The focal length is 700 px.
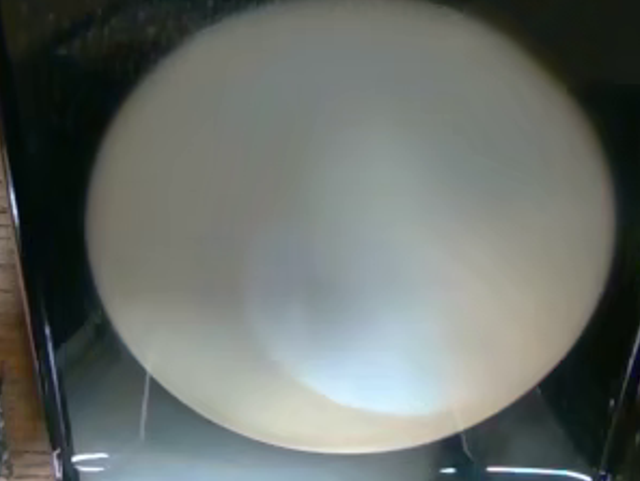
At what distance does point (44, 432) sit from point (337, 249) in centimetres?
5.3

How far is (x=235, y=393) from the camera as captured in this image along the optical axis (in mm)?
87

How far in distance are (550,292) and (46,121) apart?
59mm

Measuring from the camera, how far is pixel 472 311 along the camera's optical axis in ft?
0.267

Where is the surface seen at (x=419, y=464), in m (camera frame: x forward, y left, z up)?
(0.095, -0.013, -0.030)

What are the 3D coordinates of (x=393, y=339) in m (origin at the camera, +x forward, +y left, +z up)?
(0.083, -0.009, -0.011)

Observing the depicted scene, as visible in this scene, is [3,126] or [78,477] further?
[78,477]

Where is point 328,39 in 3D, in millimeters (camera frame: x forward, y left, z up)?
(67, -1, 19)

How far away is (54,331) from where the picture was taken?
0.282 ft

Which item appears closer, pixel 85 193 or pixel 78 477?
pixel 85 193

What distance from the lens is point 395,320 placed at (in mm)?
81

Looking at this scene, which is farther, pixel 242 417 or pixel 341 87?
pixel 242 417

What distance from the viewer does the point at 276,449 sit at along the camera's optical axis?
0.304 feet

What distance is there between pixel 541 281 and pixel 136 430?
2.14 inches

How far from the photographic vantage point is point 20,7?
68 mm

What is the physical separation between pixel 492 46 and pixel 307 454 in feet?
0.186

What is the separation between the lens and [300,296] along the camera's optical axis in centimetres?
7.9

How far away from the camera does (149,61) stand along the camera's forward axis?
69 millimetres

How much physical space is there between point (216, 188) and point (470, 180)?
0.027 meters

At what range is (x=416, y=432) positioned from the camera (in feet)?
0.297
